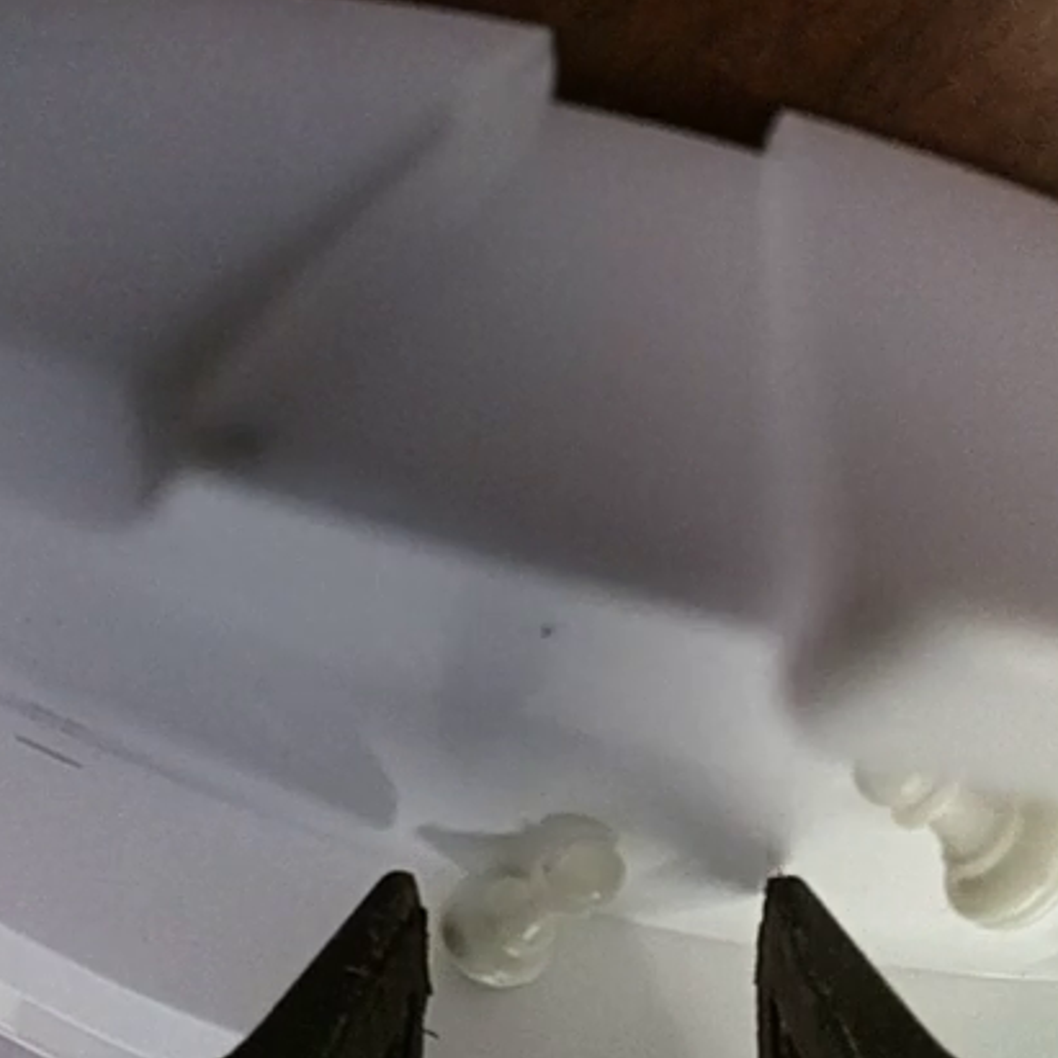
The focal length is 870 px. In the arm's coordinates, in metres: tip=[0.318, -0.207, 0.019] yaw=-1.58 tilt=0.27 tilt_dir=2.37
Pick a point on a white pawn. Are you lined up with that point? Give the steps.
White pawn: at (505, 912)
Spot straight below the gripper: (593, 916)
Gap right in the picture ≈ -0.010 m
Gap up in the picture ≈ 0.005 m
Picture right, in the arm's axes = (cos(yaw), sin(yaw)) = (cos(-1.58), sin(-1.58)) = (-0.009, -1.000)
Picture up, in the arm's axes = (-sin(yaw), cos(yaw)) = (1.000, -0.009)
Move = gap right × picture right + gap up × picture up = -0.010 × (-0.009, -1.000) + 0.005 × (1.000, -0.009) = (0.005, 0.010) m
Goal = tip + move = (0.318, -0.207) + (0.005, 0.010) = (0.323, -0.197) m
Distance to move = √(0.005² + 0.010²) = 0.011 m
Lined up (within 0.02 m)? 0.011 < 0.02, so yes
